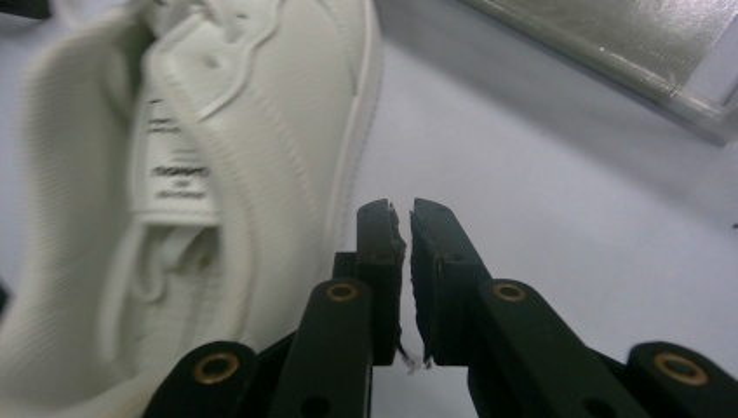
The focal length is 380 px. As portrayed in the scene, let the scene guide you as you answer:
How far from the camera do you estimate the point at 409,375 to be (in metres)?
0.168

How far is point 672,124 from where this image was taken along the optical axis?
186mm

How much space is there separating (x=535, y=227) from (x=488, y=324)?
129 mm

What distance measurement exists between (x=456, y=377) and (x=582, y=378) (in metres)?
0.126

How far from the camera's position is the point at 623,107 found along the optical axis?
0.192 metres

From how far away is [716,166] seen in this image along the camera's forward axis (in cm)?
17.8

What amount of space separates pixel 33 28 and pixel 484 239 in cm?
32.2

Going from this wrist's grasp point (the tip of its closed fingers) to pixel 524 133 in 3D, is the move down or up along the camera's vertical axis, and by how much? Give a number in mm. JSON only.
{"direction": "up", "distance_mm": 45}

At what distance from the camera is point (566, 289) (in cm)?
17.1

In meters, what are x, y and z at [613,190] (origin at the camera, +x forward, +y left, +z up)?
(0.181, -0.118, 0.009)

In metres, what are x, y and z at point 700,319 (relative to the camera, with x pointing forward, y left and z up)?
(0.161, -0.142, -0.048)

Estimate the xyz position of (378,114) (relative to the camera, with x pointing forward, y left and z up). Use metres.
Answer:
(0.208, -0.006, 0.052)

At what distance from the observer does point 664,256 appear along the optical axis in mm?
170

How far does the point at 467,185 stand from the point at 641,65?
0.360ft

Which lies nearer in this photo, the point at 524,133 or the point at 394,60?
the point at 524,133

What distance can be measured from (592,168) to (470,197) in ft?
0.201

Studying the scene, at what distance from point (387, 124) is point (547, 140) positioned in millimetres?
83

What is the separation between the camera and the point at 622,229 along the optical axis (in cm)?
17.5

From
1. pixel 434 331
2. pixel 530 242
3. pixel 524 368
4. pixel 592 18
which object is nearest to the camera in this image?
pixel 524 368

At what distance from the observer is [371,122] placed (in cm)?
20.6

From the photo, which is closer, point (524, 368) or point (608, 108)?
point (524, 368)

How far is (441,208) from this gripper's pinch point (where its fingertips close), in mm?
15

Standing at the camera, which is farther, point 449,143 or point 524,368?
point 449,143

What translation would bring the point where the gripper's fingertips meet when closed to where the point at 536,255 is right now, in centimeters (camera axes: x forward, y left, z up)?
(6.4, -7.0, -1.5)

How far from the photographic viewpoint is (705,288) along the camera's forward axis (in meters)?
0.164

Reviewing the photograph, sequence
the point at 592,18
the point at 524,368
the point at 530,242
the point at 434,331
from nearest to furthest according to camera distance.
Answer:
the point at 524,368
the point at 434,331
the point at 530,242
the point at 592,18

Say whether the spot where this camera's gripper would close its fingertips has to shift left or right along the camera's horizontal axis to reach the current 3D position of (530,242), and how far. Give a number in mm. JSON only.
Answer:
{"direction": "right", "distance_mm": 68}
